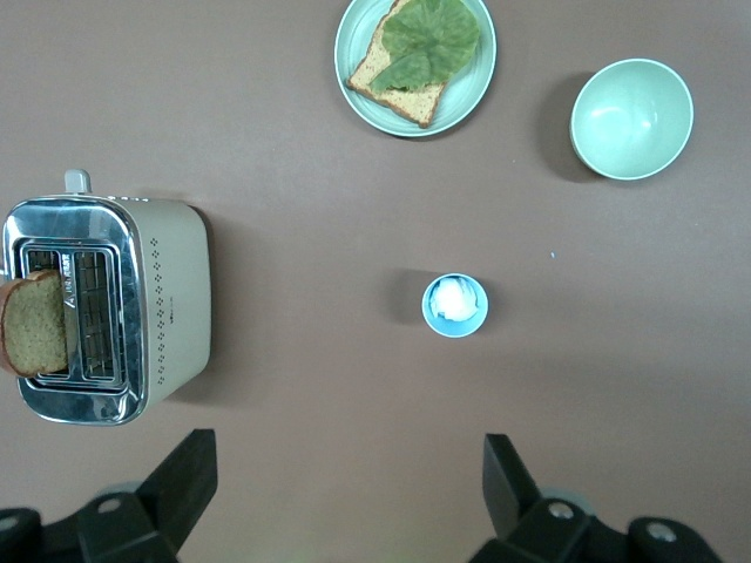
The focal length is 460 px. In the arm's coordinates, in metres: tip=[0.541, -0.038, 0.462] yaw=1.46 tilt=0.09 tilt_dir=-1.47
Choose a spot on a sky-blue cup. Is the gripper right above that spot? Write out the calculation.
Sky-blue cup: pixel (452, 329)
Where the gripper would land: (401, 295)
Error right in the picture ≈ 0.066 m
Error up in the picture ≈ -0.037 m
Picture right, in the arm's axes = (cos(yaw), sin(yaw)) = (cos(1.46), sin(1.46)) = (0.111, 0.994)
Picture up, in the arm's axes = (-sin(yaw), cos(yaw)) = (-0.994, 0.111)
Move = error right · picture right + error up · picture up = 0.066 · (0.111, 0.994) + (-0.037) · (-0.994, 0.111) = (0.044, 0.061) m
Target = tip + move = (0.541, -0.038) + (0.044, 0.061) = (0.585, 0.023) m
Distance to move = √(0.044² + 0.061²) = 0.075 m
Lined up (within 0.02 m)? 0.075 ≥ 0.02, so no
